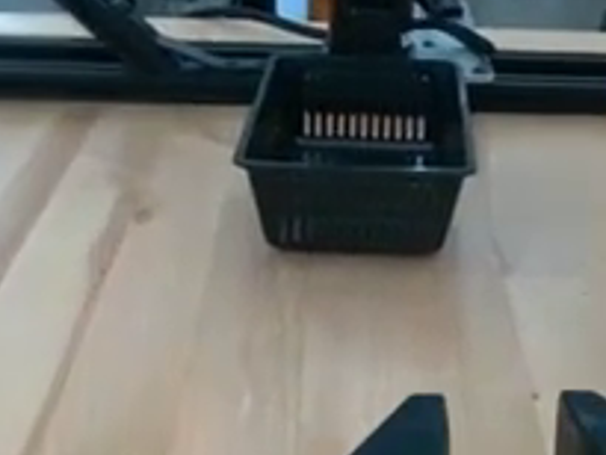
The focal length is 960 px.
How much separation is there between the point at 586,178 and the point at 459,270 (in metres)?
0.133

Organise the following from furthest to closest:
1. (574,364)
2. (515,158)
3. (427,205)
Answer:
(515,158) → (427,205) → (574,364)

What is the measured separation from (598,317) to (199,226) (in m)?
0.202

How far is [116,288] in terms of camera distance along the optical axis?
1.447ft

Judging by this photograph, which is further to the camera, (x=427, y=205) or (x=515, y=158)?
(x=515, y=158)

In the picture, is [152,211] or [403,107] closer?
[152,211]

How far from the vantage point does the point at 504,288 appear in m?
0.439

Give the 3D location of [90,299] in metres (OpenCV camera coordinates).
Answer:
(-0.092, 0.032, 0.432)

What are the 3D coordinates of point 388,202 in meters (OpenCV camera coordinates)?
(0.041, -0.011, 0.443)

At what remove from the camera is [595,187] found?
0.528 metres

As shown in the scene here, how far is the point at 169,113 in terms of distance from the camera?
2.025 ft

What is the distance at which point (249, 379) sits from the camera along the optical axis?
38.2cm

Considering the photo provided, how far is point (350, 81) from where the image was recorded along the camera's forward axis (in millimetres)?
568

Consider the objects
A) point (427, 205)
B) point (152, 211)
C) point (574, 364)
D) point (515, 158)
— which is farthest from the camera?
point (515, 158)

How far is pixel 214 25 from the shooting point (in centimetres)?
75.3

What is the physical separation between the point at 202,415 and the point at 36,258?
0.469ft

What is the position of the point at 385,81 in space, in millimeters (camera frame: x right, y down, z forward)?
(50, -86, 566)

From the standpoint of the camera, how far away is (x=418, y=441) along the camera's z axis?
88 millimetres

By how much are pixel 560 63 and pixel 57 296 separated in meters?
0.392

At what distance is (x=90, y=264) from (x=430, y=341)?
16.6 cm

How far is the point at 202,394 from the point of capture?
1.223ft

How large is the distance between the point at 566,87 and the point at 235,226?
0.849 feet

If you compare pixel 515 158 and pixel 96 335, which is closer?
pixel 96 335
